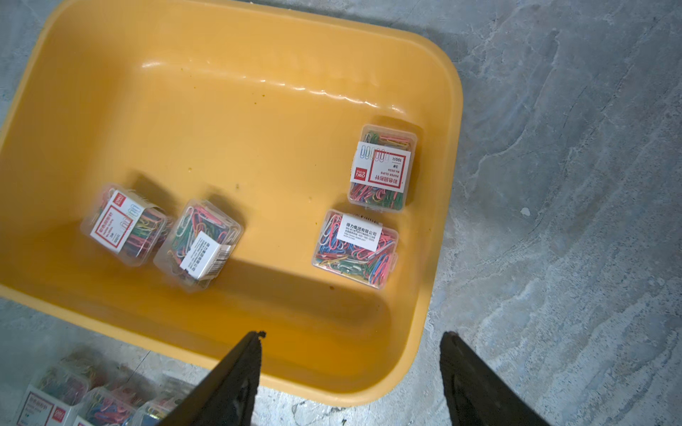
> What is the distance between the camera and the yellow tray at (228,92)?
10.1 in
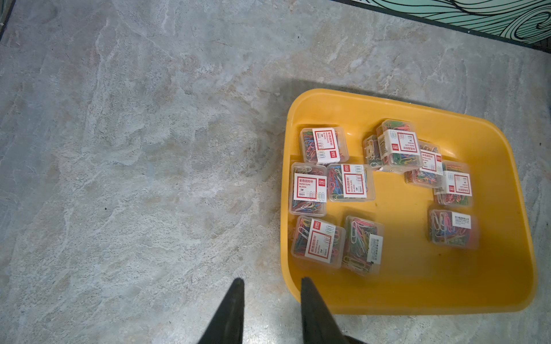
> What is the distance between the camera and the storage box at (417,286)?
11.2 in
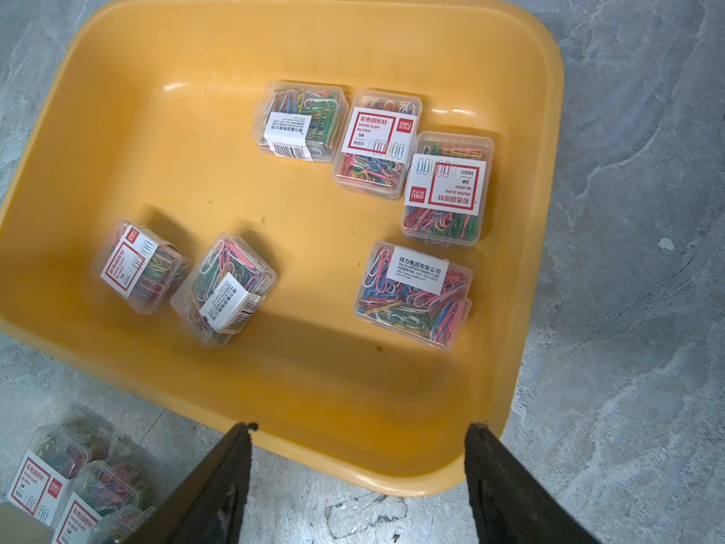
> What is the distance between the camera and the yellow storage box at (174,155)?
10.9 in
